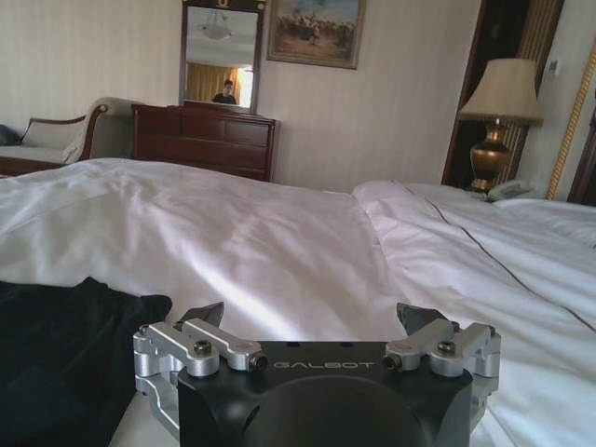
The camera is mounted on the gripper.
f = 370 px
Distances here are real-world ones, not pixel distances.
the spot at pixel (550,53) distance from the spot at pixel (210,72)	2.5 meters
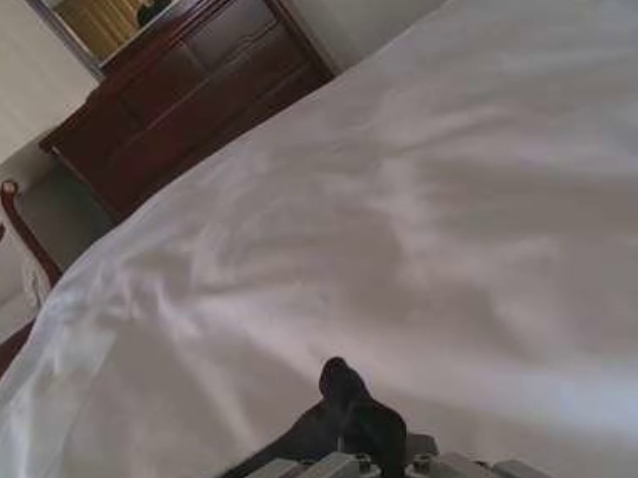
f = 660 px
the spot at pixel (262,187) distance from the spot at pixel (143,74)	2.0 meters
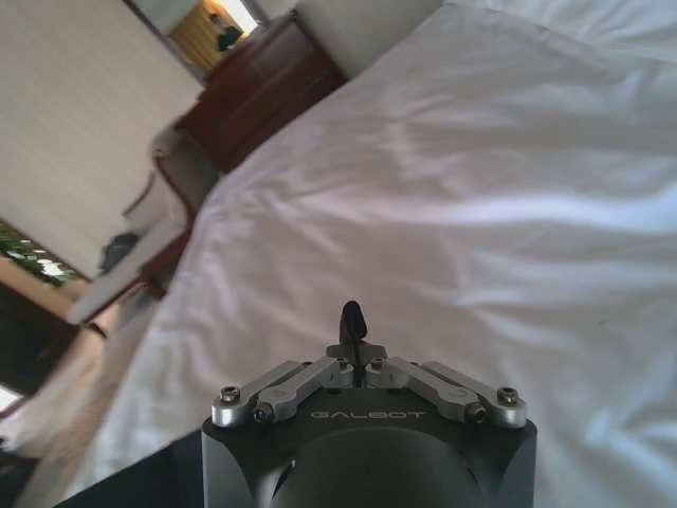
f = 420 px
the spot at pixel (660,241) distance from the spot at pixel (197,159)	3.2 meters
